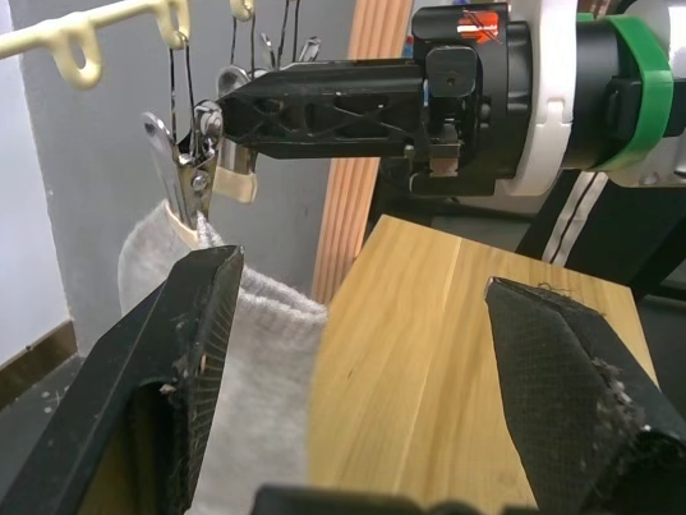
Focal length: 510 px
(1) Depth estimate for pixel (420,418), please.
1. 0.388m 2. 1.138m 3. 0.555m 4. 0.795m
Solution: 1
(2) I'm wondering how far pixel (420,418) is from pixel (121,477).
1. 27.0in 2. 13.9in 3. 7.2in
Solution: 2
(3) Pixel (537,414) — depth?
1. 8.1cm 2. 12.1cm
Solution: 1
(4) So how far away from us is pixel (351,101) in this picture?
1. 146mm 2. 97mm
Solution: 1
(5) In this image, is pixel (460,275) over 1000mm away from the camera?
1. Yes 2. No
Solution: 2
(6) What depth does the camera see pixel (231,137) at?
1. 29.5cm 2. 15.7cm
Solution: 2
